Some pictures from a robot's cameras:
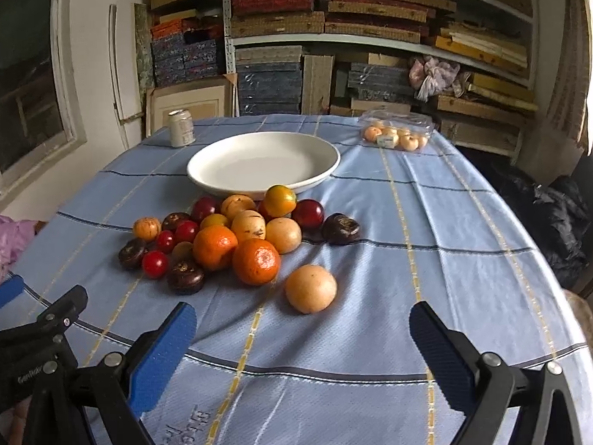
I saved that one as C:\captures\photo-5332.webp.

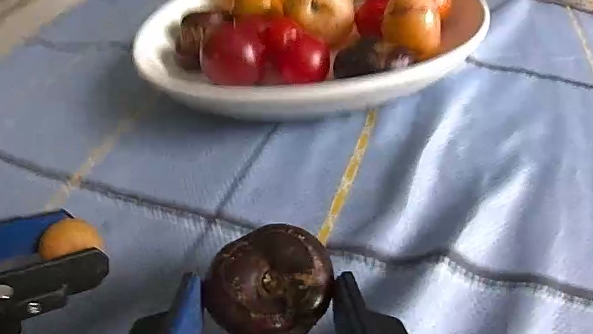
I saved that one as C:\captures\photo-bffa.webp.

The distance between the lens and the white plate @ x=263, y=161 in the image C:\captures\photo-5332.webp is 465 mm.
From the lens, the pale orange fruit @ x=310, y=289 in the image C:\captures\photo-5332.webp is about 220 mm away.
